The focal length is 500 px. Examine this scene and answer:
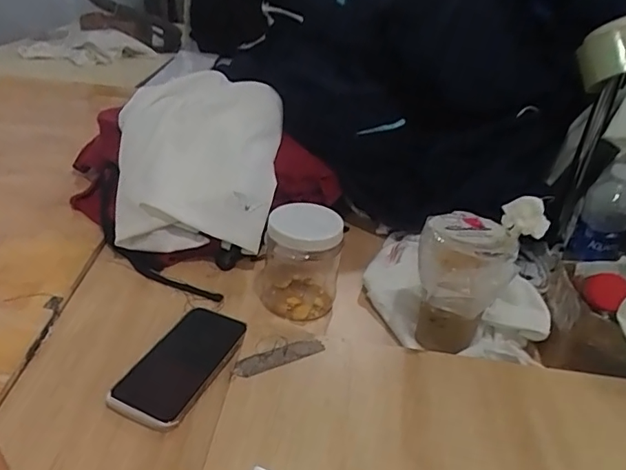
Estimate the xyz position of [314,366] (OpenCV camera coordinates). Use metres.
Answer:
(0.001, 0.134, 0.513)

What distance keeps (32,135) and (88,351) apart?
615 millimetres

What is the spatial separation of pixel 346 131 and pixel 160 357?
19.66 inches

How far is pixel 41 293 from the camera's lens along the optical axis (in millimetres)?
602

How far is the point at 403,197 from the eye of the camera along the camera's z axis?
31.96 inches

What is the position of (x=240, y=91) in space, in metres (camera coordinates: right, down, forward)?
(-0.127, -0.252, 0.881)

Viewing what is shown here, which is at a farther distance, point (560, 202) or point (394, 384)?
point (560, 202)

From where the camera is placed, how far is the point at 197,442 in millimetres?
465

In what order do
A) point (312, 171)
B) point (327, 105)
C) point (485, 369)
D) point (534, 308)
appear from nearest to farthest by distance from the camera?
point (485, 369) < point (534, 308) < point (312, 171) < point (327, 105)

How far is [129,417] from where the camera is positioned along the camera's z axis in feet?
1.575

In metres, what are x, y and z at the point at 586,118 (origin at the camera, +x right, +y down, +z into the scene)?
(0.443, -0.188, 0.813)

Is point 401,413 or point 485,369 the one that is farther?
point 485,369

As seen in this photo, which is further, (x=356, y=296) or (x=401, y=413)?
(x=356, y=296)

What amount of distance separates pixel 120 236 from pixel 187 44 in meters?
1.447

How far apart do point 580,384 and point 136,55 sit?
5.071ft

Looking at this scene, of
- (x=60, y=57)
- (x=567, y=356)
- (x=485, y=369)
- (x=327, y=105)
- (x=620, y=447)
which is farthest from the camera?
(x=60, y=57)

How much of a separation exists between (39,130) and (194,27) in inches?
39.13

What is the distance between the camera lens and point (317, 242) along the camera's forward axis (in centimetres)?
57.4

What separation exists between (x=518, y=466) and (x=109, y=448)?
36.6 centimetres

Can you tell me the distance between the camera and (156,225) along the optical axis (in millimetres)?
679

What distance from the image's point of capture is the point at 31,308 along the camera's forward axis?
0.584m

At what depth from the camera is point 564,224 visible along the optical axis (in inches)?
33.23

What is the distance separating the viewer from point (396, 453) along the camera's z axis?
16.77 inches
